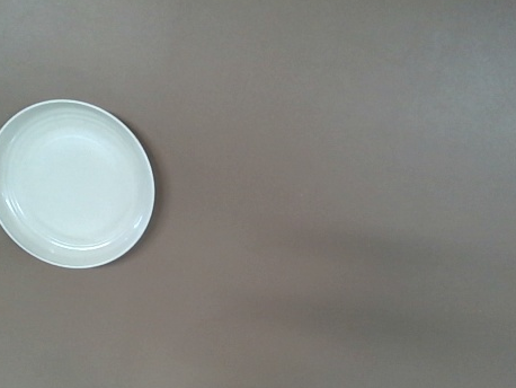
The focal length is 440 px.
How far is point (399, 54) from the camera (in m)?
0.475
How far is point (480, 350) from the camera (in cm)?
58.6
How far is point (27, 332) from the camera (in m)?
0.599
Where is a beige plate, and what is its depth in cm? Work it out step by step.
Pixel: (69, 183)
Edges: (7, 121), (133, 248)
Apparent span = √((133 - 7)² + (248 - 121)²) = 179 px
True span ≈ 20.2 cm
Distance = focal length · true span / apparent span = 440 · 20.2 / 179 = 49.7 cm
